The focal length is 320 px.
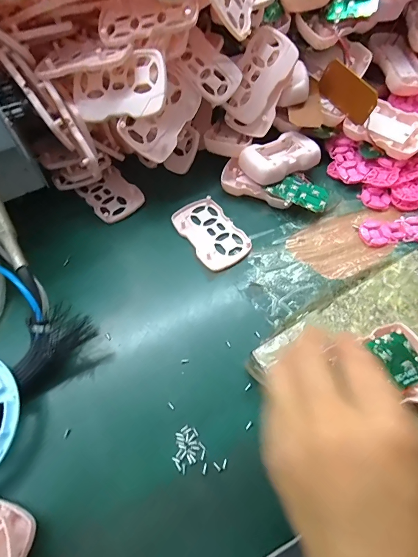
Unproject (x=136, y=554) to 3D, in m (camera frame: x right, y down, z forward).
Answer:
(-0.049, 0.185, 0.213)

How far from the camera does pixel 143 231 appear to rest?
0.343 m

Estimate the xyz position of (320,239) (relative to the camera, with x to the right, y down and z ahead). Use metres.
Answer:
(0.119, -0.041, 0.339)

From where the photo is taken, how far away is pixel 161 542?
0.217 meters

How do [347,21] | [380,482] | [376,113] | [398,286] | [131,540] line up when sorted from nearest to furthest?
[380,482] < [131,540] < [398,286] < [347,21] < [376,113]

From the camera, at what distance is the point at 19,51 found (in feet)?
0.881

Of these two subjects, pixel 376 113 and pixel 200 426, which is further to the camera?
pixel 376 113

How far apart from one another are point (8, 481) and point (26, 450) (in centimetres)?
2.1

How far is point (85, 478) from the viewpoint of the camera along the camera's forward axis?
231 mm

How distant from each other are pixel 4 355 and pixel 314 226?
322 mm

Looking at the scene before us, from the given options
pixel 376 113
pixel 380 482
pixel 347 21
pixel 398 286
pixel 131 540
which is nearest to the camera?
pixel 380 482

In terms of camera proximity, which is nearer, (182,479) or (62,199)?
(182,479)

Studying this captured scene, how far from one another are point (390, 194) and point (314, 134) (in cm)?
11.2

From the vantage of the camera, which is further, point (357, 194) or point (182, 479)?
point (357, 194)

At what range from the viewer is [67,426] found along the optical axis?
0.815 ft

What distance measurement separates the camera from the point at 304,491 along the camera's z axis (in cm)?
13.9

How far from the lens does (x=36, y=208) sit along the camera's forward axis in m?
0.343

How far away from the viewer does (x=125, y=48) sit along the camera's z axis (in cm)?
27.7

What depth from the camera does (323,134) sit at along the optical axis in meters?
0.377

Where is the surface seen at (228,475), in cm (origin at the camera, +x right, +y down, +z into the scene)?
(1.4, 14.2, 22.9)

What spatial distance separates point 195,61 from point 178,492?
1.252 feet

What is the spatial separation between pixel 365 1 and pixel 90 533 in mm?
536

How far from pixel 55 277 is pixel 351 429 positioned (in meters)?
0.284
